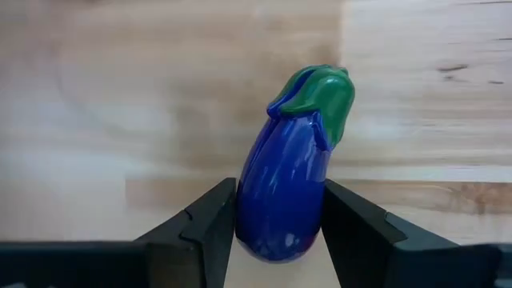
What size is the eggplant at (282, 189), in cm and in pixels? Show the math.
Actual size ≈ 6.8 cm
Opposite edges: (264, 259), (316, 66)
Size in pixels = √((316 − 264)² + (259 − 66)²) = 200 px
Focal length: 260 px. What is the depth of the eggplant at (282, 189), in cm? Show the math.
Distance from the camera = focal length × actual size / size in pixels = 260 × 6.8 / 200 = 8.8 cm
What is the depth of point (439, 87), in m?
0.116
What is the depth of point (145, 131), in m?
0.124
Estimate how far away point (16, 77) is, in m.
0.122
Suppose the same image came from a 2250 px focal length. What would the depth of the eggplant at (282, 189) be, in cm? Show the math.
Distance from the camera = focal length × actual size / size in pixels = 2250 × 6.8 / 200 = 76.5 cm
